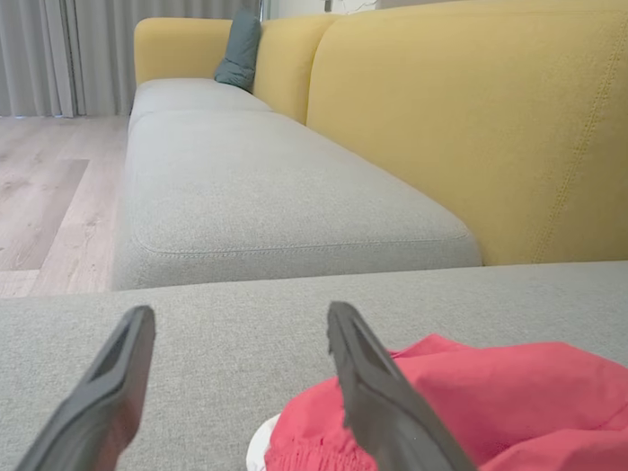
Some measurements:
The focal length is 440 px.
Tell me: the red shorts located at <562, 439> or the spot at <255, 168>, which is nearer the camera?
the red shorts located at <562, 439>
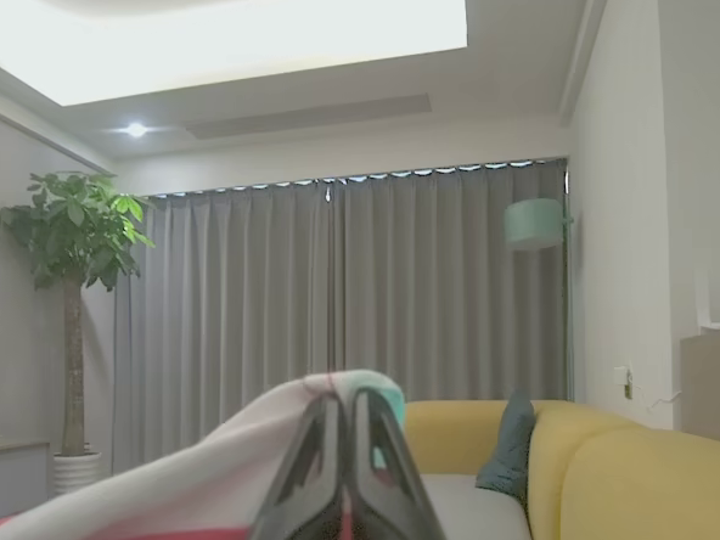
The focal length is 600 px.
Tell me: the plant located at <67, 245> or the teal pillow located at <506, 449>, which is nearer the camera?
the teal pillow
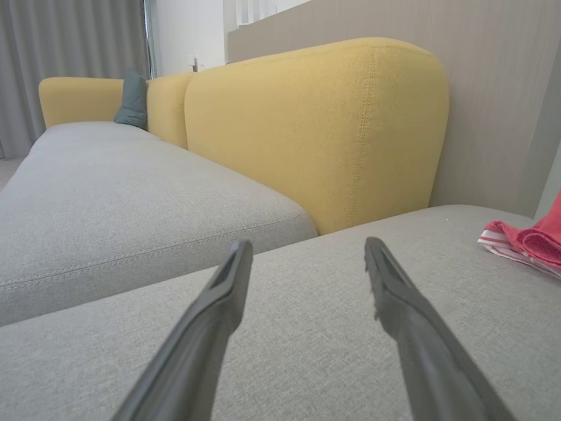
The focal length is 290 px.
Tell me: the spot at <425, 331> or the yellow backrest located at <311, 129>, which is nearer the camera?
the spot at <425, 331>
